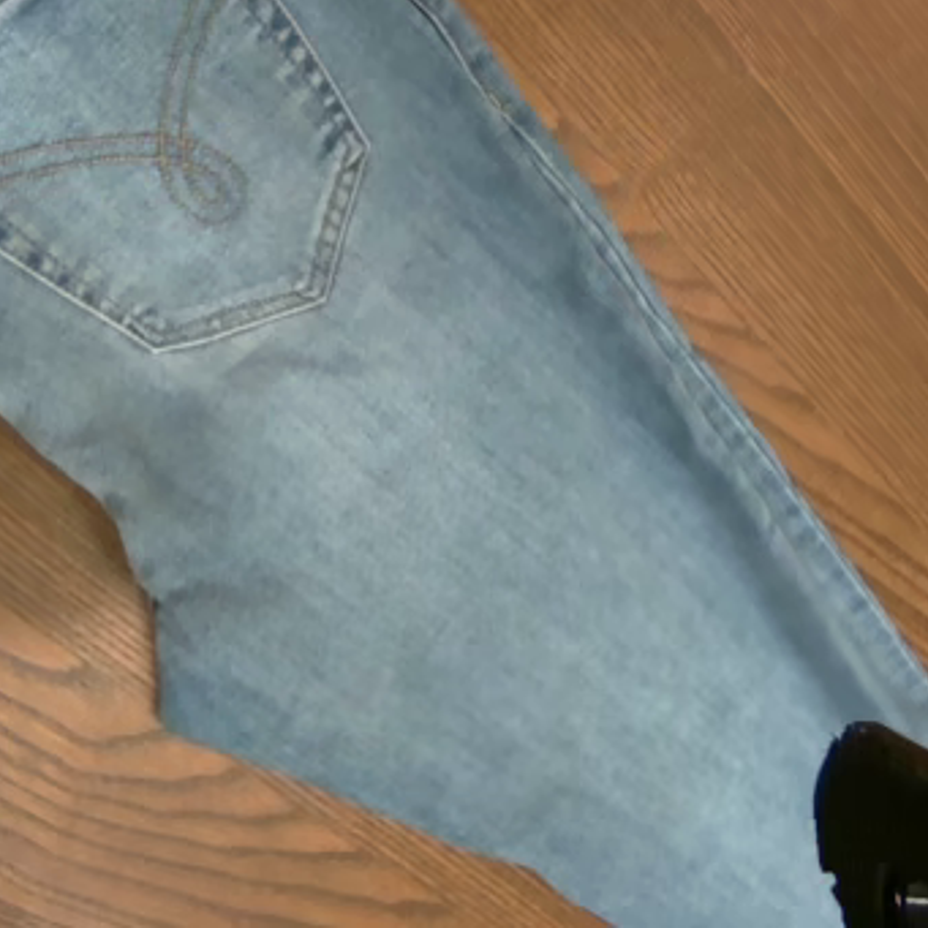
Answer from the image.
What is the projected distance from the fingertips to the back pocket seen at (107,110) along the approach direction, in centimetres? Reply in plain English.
The gripper's remaining advance to be level with the back pocket seen at (107,110) is 25.2 cm.
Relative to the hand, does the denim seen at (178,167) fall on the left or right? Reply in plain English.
To grasp the denim seen at (178,167), the jaws have to slide left.
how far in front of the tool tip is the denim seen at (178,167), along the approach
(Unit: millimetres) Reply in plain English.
The fingertips would draw level with the denim seen at (178,167) after a forward move of 254 mm.
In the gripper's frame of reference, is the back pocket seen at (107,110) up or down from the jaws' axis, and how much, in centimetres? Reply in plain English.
The up/down offset of the back pocket seen at (107,110) from the tool axis, in the tool frame, is 4.2 cm up.
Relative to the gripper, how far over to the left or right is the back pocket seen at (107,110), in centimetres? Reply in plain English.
Measured sideways from the fingers, the position of the back pocket seen at (107,110) is 10.4 cm left.
